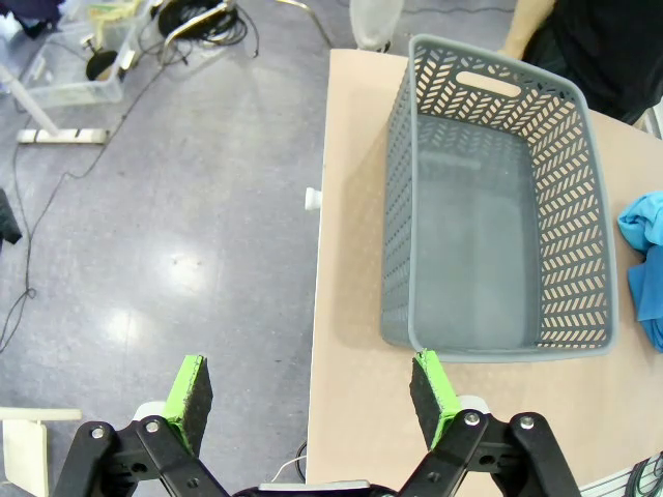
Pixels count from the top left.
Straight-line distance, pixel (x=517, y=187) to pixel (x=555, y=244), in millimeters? 91mm
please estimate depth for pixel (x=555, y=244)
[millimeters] 390mm
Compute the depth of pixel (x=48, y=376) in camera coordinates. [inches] 41in
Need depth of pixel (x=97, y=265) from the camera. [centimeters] 118cm
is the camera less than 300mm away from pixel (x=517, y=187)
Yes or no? no
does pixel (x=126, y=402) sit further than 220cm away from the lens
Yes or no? no
